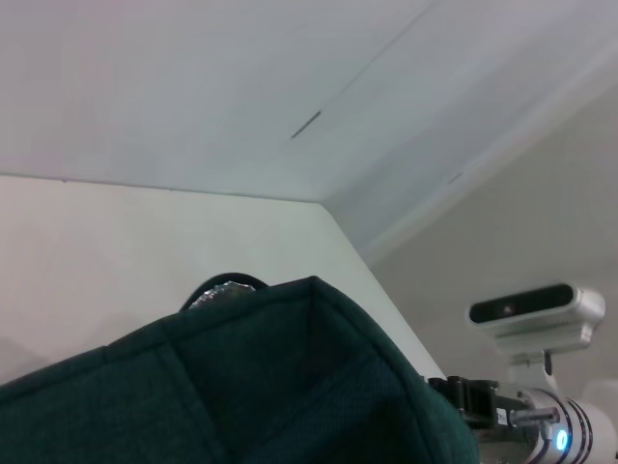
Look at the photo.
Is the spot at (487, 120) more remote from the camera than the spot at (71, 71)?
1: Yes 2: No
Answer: 1
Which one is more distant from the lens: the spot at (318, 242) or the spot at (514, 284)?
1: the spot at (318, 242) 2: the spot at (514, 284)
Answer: 2
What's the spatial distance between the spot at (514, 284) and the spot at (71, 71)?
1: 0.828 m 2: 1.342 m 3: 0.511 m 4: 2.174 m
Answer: 2
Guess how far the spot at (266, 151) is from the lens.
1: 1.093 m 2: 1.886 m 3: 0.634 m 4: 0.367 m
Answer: 3
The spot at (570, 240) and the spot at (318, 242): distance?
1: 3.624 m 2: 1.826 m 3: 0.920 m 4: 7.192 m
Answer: 3
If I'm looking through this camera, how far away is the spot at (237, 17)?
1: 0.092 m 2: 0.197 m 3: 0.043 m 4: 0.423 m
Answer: 4
